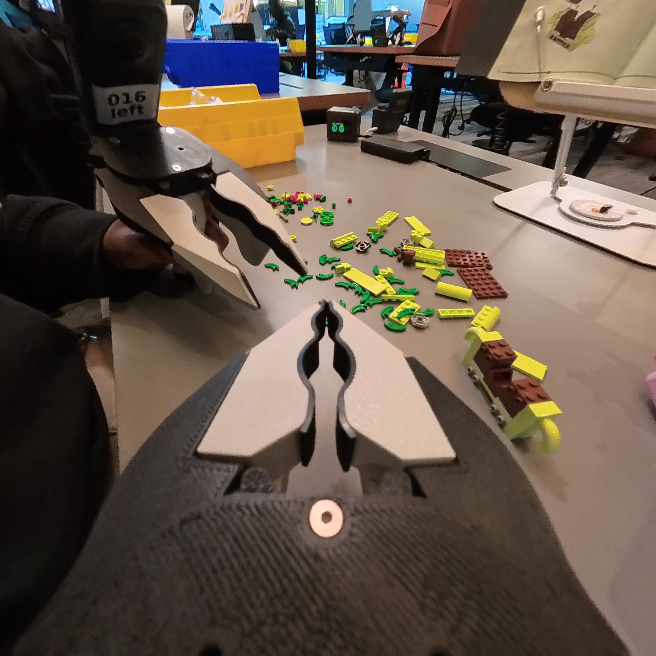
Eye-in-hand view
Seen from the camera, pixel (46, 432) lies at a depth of 16.9 centimetres.
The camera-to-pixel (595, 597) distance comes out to 12.8 centimetres.
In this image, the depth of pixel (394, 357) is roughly 9.5 centimetres.
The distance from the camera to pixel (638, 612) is 12.4 centimetres.
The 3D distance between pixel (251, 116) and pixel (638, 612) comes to 66.7 centimetres.
